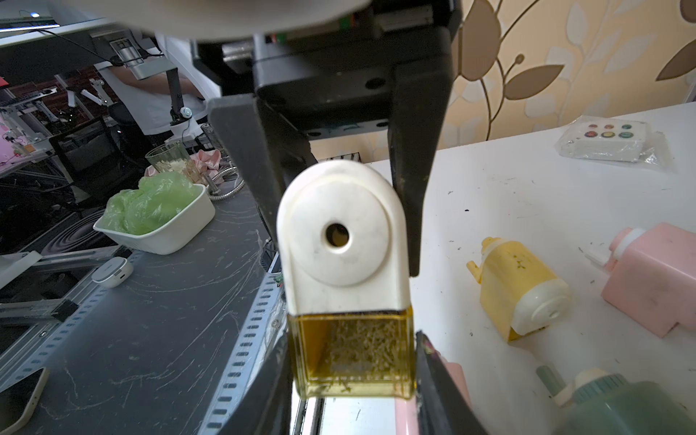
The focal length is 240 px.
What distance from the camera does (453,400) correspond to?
0.068 meters

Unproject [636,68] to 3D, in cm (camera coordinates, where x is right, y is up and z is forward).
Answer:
(57.0, 27.4, 49.1)

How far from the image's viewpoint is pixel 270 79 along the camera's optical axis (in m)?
0.089

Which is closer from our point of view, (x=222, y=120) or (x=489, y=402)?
(x=222, y=120)

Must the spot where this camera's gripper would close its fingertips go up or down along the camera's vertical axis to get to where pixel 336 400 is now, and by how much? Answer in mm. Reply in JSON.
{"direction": "down", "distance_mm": 131}

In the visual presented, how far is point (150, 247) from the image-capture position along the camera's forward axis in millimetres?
511

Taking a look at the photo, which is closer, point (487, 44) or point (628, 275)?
point (628, 275)

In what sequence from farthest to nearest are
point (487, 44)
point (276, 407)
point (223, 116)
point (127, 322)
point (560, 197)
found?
point (487, 44), point (127, 322), point (560, 197), point (223, 116), point (276, 407)

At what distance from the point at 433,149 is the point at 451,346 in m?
0.238

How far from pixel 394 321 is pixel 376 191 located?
0.146 ft

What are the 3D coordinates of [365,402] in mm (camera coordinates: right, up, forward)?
(12, -178, 246)

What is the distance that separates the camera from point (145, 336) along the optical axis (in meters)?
0.375

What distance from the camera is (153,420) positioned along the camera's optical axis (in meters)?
0.281

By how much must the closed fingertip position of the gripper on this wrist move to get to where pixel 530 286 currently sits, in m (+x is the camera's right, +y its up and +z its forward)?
(0.147, -0.007, 0.109)

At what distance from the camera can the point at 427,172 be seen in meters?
0.104

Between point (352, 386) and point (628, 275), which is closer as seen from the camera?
point (352, 386)

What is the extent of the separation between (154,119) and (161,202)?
97.9 cm

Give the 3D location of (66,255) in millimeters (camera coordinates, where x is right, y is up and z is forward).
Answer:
(-700, -94, 593)

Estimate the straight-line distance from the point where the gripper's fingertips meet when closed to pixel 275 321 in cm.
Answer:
28.0

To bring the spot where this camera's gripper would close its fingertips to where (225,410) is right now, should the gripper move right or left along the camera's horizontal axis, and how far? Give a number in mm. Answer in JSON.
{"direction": "left", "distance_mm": 144}

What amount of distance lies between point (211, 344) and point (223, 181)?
0.515 metres

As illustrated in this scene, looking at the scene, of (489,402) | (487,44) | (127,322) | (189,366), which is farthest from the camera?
(487,44)

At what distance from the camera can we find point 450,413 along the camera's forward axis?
6.5 cm

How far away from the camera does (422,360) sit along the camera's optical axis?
3.35 inches

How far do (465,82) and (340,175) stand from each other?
579 mm

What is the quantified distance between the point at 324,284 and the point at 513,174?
473mm

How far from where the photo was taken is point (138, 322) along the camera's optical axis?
400mm
